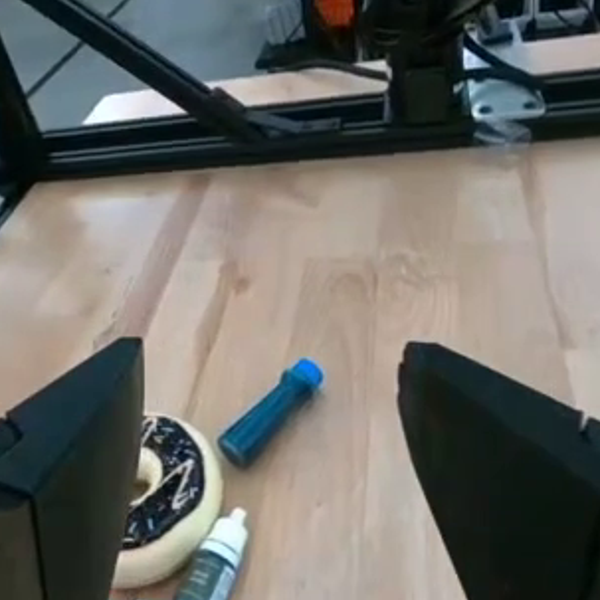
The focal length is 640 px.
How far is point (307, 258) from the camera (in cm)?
42.8
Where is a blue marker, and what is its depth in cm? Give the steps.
Location: (276, 410)
Endpoints: (228, 457), (317, 367)
Apparent size = √((317 − 228)² + (457 − 367)²) = 127 px
Physical size ≈ 6.5 cm
Depth = focal length × physical size ÷ apparent size = 640 × 6.5 ÷ 127 = 32.8 cm
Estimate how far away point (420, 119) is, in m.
0.49
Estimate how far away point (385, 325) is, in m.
0.36
